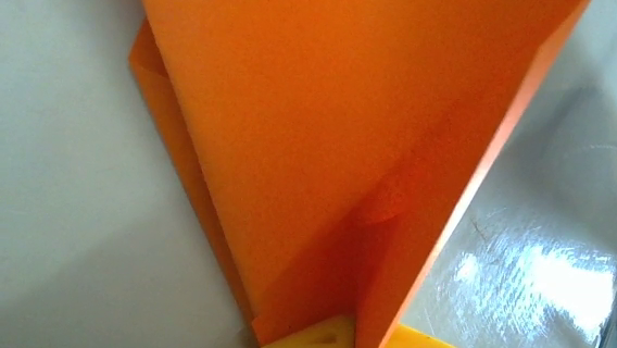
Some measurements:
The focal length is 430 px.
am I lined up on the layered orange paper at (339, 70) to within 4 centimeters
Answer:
no
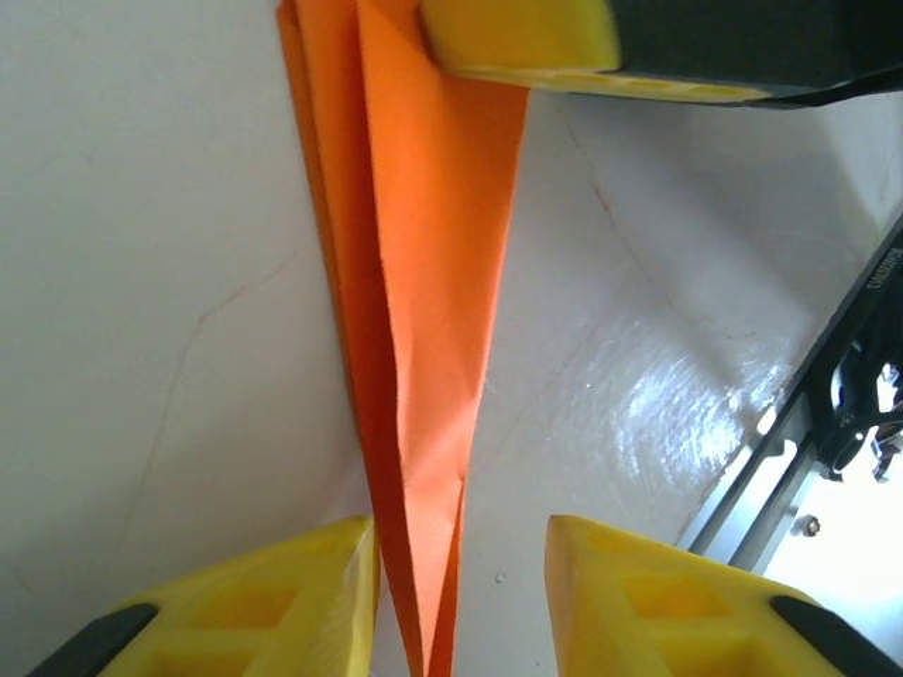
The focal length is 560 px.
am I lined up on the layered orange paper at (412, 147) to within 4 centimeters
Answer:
no
